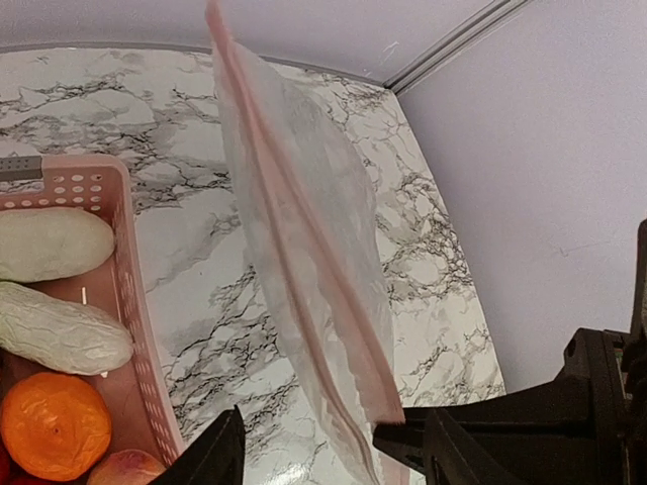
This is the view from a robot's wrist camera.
* **fingertips to the basket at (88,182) along approach axis:** 0.14m
* **required lateral move for the basket:** left
* **the basket vert. offset from the gripper's centerline, wrist cam:** up 0.05m
